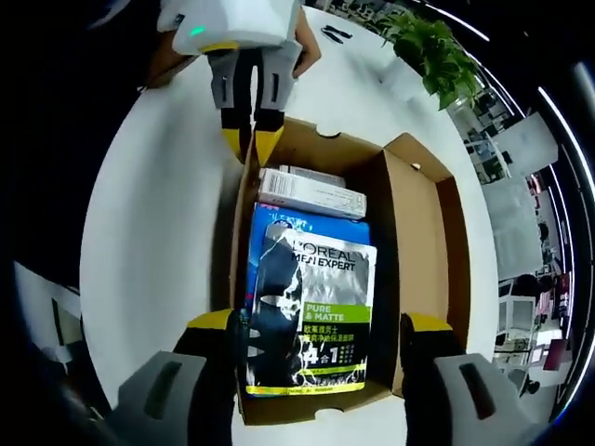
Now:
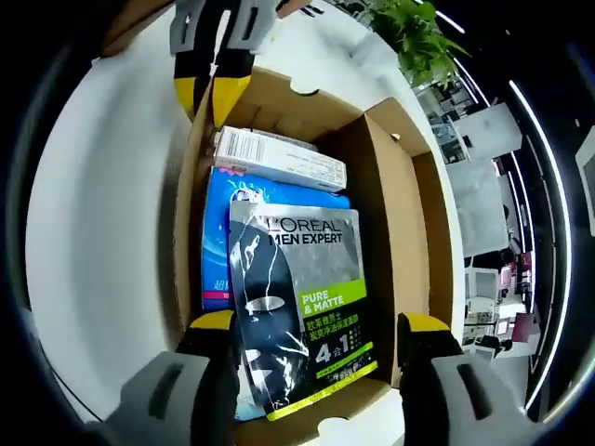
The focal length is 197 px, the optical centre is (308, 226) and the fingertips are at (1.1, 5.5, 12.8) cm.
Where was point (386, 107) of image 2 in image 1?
[402, 142]
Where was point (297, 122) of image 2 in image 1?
[326, 159]
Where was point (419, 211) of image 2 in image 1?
[440, 234]
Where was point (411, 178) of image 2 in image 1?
[433, 204]
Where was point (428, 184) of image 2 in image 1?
[450, 209]
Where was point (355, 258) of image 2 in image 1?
[365, 287]
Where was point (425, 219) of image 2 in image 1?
[446, 242]
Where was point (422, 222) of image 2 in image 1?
[443, 246]
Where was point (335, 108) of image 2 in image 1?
[356, 147]
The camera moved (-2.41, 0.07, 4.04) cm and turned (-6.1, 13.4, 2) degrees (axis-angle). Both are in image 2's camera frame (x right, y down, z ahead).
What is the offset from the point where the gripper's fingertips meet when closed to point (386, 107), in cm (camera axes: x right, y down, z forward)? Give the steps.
Match in image 1: (402, 142)
Lens distortion: large, but it has little effect on this depth
Without the rotation = (402, 142) rotated by (6.1, -13.4, -2) degrees = (350, 121)
Shift in x = 350 − 386 = -36 px
Pixels from centre = 350 − 308 = 42 px
Depth = (focal length × move right − pixels from centre × move ahead) / shift = (197 × (-2.41) − 42 × 4.04) / (-36) = (-474.77 − 169.68) / (-36) = -644.45 / (-36) = 17.9 cm
Right of the camera ≈ 8.7 cm
Down from the camera ≈ -13.4 cm
From the fingertips = (right, down, depth) − fingertips = (8.7, -13.4, 17.9) − (1.1, 5.5, 12.8) = (7.6, -18.9, 5.1) cm
Between the fingers? no
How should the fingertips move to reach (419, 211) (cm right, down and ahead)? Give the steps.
Match in image 1: (440, 234)
Lens distortion: too large to triangulate
Estimated depth ≈ 25.4 cm
Right of the camera ≈ 16.2 cm
Down from the camera ≈ -2.3 cm
From the fingertips = (right, down, depth) − fingertips = (16.2, -2.3, 25.4) − (1.1, 5.5, 12.8) = (15.1, -7.8, 12.6) cm
Between the fingers? no
